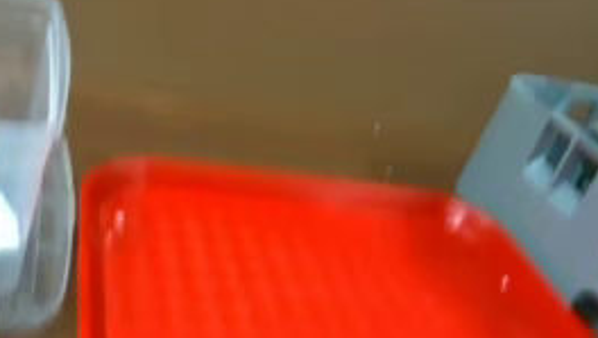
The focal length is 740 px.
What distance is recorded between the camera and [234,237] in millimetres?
454

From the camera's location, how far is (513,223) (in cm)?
54.1

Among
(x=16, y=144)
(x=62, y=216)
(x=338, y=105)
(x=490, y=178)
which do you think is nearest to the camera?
(x=16, y=144)

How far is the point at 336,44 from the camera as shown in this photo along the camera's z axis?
0.652m

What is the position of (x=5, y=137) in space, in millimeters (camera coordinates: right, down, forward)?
(-122, -13, 300)

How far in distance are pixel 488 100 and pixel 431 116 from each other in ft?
0.194

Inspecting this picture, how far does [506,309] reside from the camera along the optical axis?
18.49 inches

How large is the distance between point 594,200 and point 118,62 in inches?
14.93

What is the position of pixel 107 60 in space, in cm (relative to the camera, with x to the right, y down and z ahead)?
(-16.0, -9.1, 60.4)

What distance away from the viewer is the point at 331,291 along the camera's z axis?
434mm

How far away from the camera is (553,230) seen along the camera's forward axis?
19.84 inches

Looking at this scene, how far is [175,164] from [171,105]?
128 millimetres

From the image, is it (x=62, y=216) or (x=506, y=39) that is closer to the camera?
(x=62, y=216)

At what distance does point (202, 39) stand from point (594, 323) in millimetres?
367

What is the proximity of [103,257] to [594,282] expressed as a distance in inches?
11.82

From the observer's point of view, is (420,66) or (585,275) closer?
(585,275)

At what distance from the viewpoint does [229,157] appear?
54.6cm

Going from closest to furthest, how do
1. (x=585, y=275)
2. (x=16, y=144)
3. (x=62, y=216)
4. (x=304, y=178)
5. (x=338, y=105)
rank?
(x=16, y=144) < (x=62, y=216) < (x=585, y=275) < (x=304, y=178) < (x=338, y=105)

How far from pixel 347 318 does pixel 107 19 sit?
1.058ft

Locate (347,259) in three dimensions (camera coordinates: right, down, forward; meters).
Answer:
(0.030, 0.057, 0.468)

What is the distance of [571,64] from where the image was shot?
73.1cm

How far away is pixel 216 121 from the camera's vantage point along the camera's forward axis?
23.43 inches
